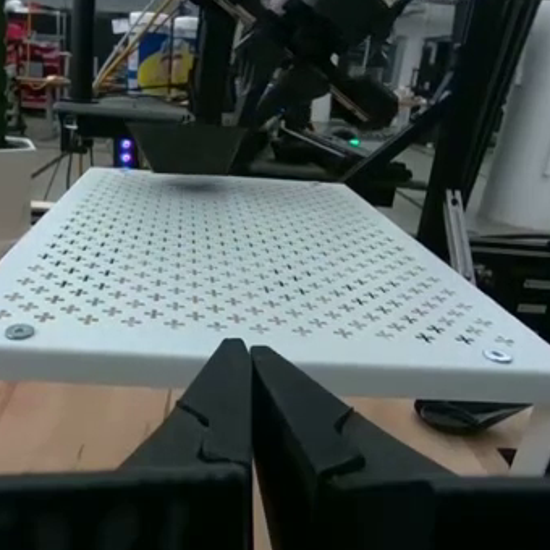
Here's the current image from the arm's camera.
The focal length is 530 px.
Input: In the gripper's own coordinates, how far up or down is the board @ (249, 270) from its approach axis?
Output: down by 3.1 centimetres
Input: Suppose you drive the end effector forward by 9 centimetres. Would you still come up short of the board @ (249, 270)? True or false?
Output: true
